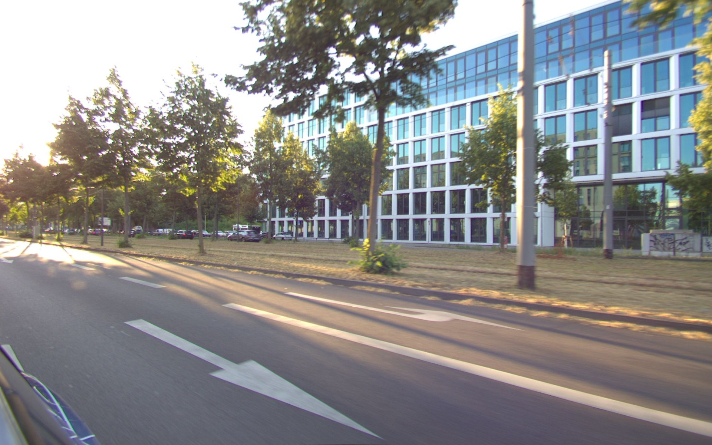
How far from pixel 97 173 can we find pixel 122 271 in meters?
14.2

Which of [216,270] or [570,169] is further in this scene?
[570,169]

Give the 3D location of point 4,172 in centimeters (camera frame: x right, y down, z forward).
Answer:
(-4555, -622, 4873)

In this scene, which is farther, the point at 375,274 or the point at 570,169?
the point at 570,169

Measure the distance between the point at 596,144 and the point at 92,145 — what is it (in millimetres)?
41715

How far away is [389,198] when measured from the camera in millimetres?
52308

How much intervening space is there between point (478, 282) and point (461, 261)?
745 cm

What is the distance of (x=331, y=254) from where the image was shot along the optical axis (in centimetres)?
2036

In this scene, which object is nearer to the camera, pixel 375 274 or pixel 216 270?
pixel 375 274

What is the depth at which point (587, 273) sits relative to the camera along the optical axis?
11.1 m

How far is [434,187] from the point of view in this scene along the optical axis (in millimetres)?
47566

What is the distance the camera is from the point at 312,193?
163 feet

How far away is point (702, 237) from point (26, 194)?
176 feet

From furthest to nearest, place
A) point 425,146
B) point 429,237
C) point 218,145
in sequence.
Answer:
point 425,146
point 429,237
point 218,145

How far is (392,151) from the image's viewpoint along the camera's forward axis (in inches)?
1006

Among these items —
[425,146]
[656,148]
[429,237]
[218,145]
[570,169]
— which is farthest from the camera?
[425,146]

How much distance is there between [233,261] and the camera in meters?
14.2

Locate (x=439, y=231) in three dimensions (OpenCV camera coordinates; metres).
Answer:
(11.38, 1.24, 47.13)

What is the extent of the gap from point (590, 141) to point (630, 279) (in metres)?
32.0

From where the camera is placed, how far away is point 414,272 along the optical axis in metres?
11.2

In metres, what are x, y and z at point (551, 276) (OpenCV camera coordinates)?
(5.67, 1.51, 10.45)

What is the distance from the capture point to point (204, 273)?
1179 cm

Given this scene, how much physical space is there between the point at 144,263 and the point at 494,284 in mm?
14099
